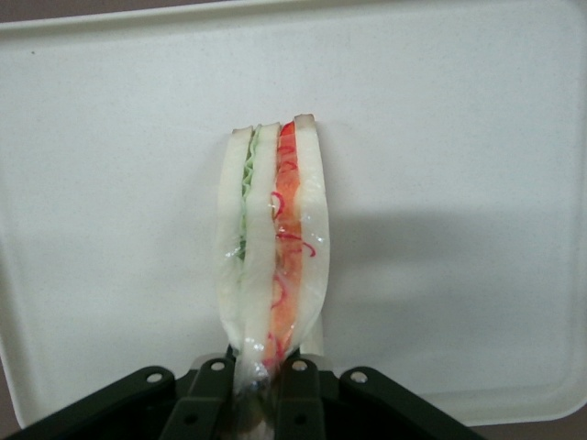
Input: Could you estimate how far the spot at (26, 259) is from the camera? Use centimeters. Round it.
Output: 22 centimeters.
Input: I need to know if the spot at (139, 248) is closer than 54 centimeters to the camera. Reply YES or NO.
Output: YES.
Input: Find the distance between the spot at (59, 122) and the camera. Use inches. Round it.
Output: 8 inches.
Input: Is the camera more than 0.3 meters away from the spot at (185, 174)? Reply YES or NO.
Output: NO.
